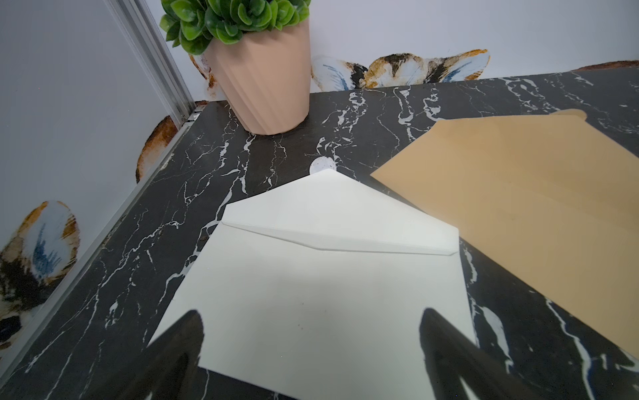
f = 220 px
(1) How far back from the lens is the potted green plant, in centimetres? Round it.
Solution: ~23 cm.
